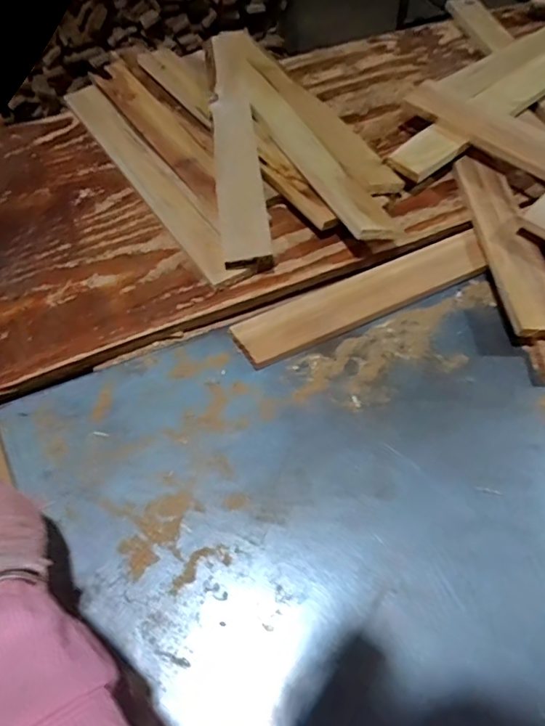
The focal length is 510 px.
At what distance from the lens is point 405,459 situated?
0.500 m

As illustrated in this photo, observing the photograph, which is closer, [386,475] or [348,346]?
[386,475]

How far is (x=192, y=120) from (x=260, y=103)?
4.04 inches

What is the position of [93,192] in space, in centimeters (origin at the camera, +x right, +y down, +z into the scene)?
(-24.5, -23.4, 70.0)

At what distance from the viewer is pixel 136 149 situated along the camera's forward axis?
72.4 centimetres

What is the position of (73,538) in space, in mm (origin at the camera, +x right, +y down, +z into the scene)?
(-179, 158, 461)

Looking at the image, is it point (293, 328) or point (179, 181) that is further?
point (179, 181)

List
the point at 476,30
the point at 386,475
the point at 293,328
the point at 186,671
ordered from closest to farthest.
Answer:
the point at 186,671
the point at 386,475
the point at 293,328
the point at 476,30

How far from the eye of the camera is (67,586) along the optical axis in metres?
0.439

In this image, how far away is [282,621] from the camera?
42.4 cm

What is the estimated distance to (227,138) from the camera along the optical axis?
0.693 metres

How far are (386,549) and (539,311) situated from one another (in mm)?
296

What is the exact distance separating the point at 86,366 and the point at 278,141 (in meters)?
0.404

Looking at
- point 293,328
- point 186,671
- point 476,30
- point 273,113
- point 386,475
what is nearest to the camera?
point 186,671

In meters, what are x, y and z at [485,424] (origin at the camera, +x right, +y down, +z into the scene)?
(0.217, 0.062, 0.520)

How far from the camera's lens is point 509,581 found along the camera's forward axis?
1.458ft

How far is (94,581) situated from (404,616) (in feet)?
0.870

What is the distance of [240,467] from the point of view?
497mm

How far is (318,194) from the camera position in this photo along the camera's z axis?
0.635 metres

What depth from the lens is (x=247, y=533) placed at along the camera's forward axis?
463 mm

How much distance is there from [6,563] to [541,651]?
415 millimetres

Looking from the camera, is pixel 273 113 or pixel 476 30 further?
pixel 476 30

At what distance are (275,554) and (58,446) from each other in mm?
239
